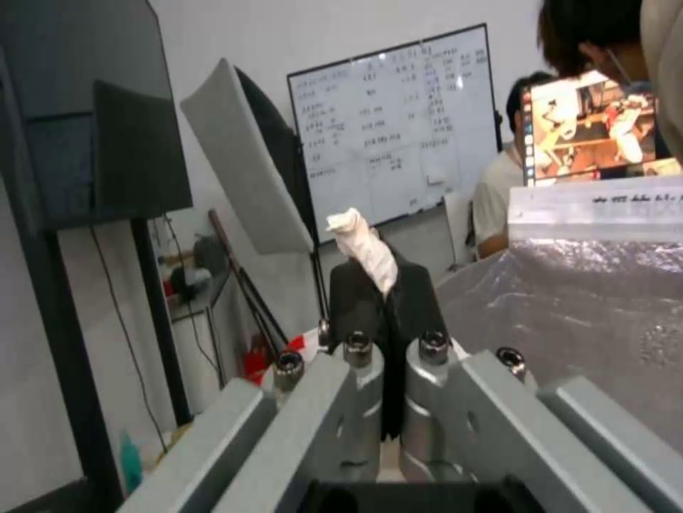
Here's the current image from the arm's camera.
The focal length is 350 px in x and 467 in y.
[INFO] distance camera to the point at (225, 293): 265.8 cm
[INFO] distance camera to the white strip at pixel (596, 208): 23.9 cm
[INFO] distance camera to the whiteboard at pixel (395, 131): 308.7 cm
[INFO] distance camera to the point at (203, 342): 187.1 cm
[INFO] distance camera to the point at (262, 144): 143.1 cm
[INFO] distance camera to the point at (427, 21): 301.0 cm
